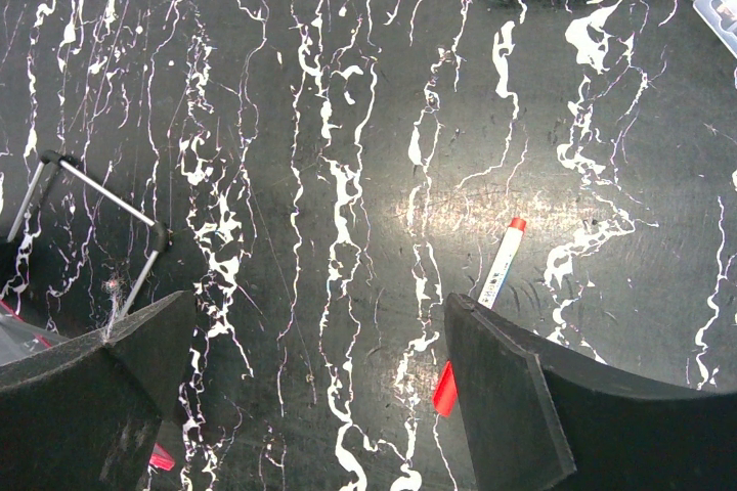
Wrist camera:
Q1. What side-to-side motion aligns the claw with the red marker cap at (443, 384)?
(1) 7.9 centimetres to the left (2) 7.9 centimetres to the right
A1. 2

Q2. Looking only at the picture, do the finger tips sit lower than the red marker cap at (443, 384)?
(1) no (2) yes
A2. 1

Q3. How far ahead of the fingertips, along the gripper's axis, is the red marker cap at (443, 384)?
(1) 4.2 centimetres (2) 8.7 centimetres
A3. 1

